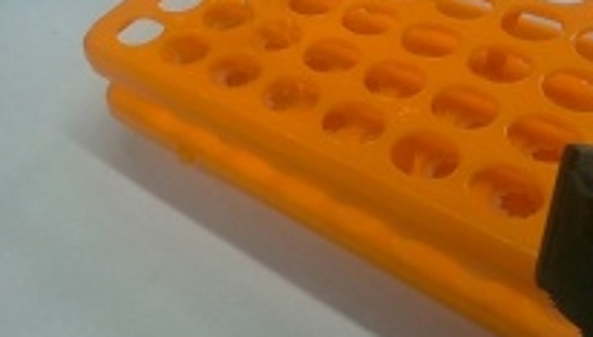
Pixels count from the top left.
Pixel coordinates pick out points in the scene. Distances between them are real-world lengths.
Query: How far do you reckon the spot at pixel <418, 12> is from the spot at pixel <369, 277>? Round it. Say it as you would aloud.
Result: Nine centimetres.
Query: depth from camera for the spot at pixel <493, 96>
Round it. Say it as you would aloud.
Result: Nineteen centimetres.
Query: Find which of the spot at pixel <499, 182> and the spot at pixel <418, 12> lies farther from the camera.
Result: The spot at pixel <418, 12>.
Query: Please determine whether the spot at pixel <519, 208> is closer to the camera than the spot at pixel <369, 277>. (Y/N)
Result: Y.
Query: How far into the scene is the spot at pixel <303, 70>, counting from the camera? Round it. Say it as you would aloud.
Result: Twenty centimetres.
